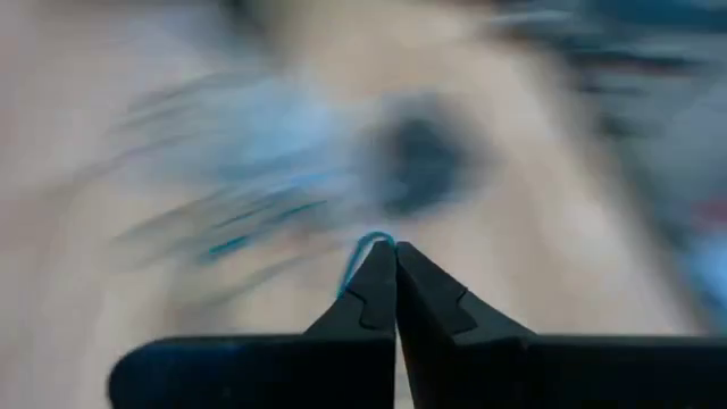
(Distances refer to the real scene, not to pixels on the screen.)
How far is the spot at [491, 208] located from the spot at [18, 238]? ~0.405 metres
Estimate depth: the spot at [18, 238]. ~0.252 metres
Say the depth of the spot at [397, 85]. ~0.458 metres
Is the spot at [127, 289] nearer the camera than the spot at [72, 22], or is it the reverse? the spot at [127, 289]
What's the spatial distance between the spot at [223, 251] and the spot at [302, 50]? ~0.269 metres
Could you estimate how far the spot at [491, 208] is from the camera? ~0.400 metres
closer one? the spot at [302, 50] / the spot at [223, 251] the spot at [223, 251]
